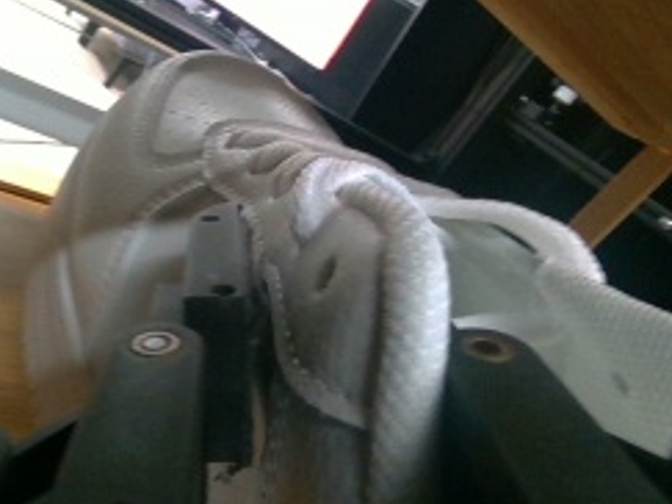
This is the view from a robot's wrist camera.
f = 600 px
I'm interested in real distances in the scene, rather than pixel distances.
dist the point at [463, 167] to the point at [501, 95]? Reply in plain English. Roughly 0.18 m in a straight line.
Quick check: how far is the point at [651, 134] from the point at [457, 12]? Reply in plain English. I get 1.15 m.
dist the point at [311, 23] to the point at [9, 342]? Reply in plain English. Close to 1.57 m.
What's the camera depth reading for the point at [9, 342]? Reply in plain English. Maybe 0.17 m.
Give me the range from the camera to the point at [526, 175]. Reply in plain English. Estimated at 1.40 m.
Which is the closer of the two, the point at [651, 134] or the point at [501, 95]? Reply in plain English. Looks like the point at [651, 134].
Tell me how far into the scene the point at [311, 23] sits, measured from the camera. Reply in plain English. It's 1.61 m away.
